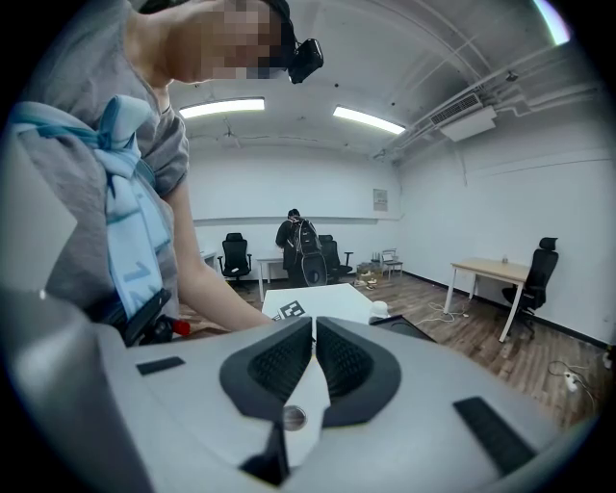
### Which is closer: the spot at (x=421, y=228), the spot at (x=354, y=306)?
The spot at (x=354, y=306).

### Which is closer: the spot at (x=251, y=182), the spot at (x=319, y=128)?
The spot at (x=319, y=128).

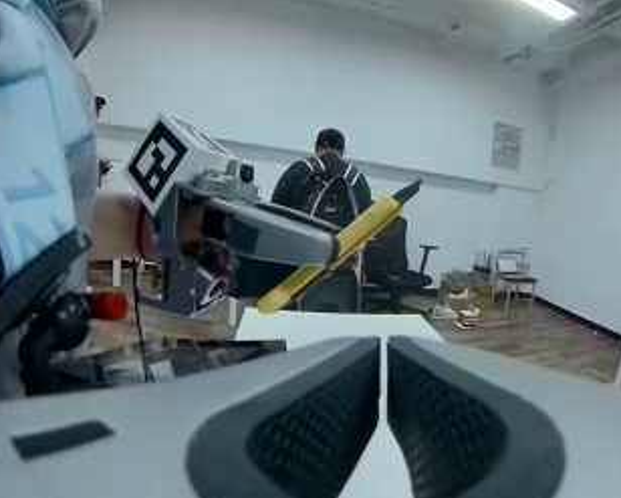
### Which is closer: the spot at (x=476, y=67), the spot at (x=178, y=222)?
The spot at (x=178, y=222).

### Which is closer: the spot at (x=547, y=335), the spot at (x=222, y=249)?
The spot at (x=222, y=249).

